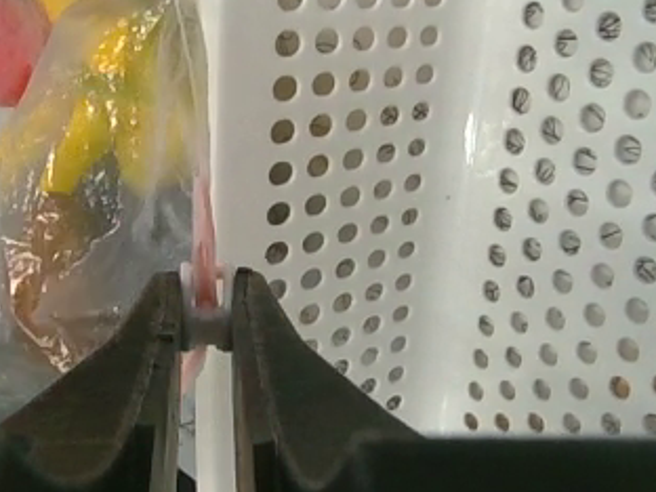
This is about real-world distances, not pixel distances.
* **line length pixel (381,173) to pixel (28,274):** 12.2 cm
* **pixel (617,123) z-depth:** 22.1 cm
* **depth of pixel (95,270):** 25.7 cm
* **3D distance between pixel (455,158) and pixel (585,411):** 8.1 cm
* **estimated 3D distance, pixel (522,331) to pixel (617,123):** 7.1 cm
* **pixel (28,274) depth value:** 26.7 cm
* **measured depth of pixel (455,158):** 25.4 cm
